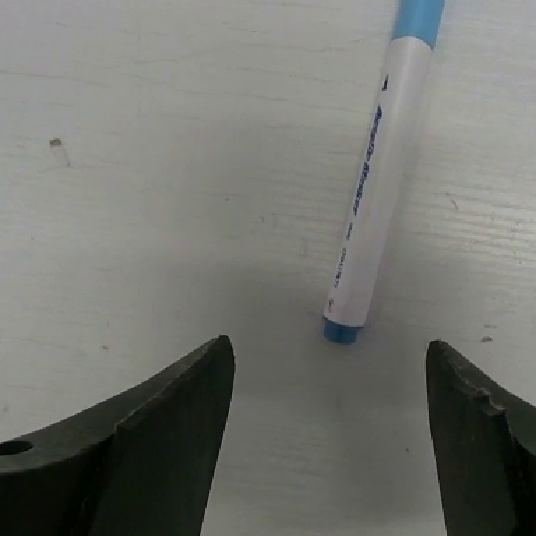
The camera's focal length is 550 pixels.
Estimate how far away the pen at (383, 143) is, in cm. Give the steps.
Real size ~ 1.3 cm
Endpoints: (366, 139), (408, 149)
Size in the image = sqrt((408 - 366)**2 + (149 - 139)**2) = 43 px
Depth = focal length * real size / size in the image = 550 * 1.3 / 43 = 16.6 cm
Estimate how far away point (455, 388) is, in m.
0.111
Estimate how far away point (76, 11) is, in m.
0.169
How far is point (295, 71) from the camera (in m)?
0.167
